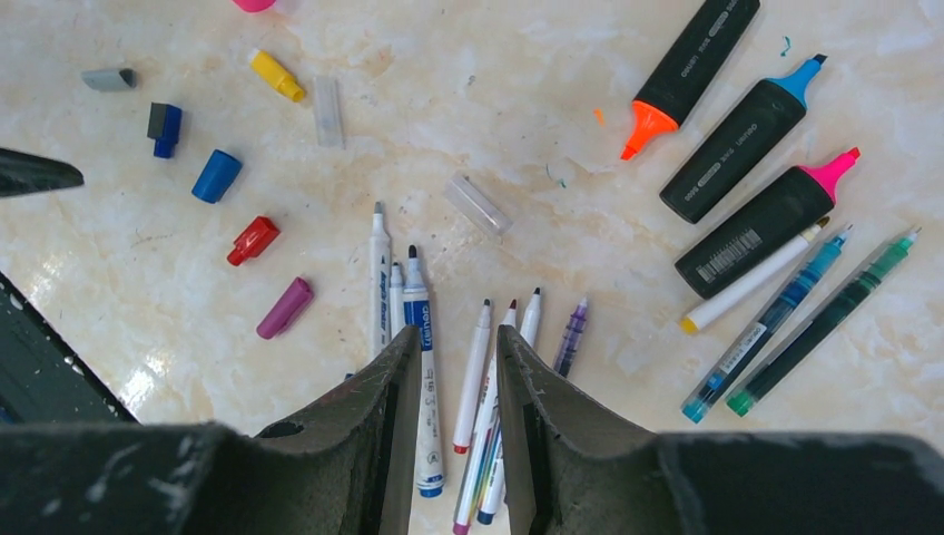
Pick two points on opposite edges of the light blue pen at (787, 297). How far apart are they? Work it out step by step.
Actual span ≈ 12.4 cm
Opposite edges: (688, 416), (847, 227)
Span in the image = √((847 - 688)² + (416 - 227)²) = 247 px
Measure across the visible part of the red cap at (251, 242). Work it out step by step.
Actual span ≈ 3.6 cm
Opposite edges: (232, 263), (271, 222)
Span in the image = √((271 - 232)² + (263 - 222)²) = 57 px
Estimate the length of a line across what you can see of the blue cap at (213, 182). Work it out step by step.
Actual span ≈ 3.3 cm
Opposite edges: (203, 201), (230, 154)
Span in the image = √((230 - 203)² + (201 - 154)²) = 54 px
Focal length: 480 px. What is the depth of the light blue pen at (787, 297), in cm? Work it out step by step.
Distance from the camera = focal length × actual span / span in the image = 480 × 12.4 / 247 = 24.1 cm
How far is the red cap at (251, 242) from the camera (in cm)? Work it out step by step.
Distance from the camera = focal length × actual span / span in the image = 480 × 3.6 / 57 = 30.3 cm
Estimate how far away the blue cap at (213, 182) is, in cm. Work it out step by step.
Distance from the camera = focal length × actual span / span in the image = 480 × 3.3 / 54 = 29.3 cm
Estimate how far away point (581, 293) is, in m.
0.262
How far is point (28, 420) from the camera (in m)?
0.325
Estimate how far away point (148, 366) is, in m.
0.312
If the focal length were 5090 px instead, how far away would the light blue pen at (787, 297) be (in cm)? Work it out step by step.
Distance from the camera = focal length × actual span / span in the image = 5090 × 12.4 / 247 = 255.5 cm
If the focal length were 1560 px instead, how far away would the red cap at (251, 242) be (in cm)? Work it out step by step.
Distance from the camera = focal length × actual span / span in the image = 1560 × 3.6 / 57 = 98.5 cm
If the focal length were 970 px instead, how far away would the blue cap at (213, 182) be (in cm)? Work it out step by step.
Distance from the camera = focal length × actual span / span in the image = 970 × 3.3 / 54 = 59.3 cm
